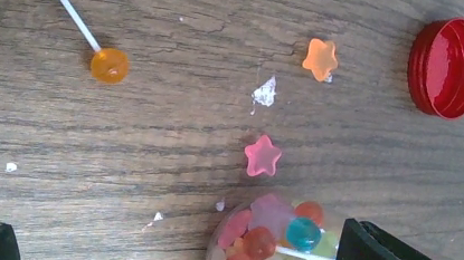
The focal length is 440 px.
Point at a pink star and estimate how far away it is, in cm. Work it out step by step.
Pixel: (262, 154)
Edges: (261, 135), (264, 173)
Size in pixels = sqrt((264 - 261)^2 + (173 - 135)^2) = 38 px
Real size: about 1.9 cm
Distance = focal length * real size / size in pixels = 440 * 1.9 / 38 = 22.0 cm
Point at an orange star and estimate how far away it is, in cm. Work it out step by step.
Pixel: (320, 57)
Edges: (315, 79), (328, 40)
Size in pixels = sqrt((328 - 315)^2 + (79 - 40)^2) = 41 px
Real size: about 2.2 cm
Distance = focal length * real size / size in pixels = 440 * 2.2 / 41 = 23.6 cm
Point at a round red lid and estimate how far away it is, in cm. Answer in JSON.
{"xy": [446, 69], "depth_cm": 29.2}
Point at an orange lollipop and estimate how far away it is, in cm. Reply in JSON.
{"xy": [107, 65], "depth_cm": 17.3}
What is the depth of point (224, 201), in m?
0.21
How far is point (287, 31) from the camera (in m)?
0.22
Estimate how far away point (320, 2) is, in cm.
23.0
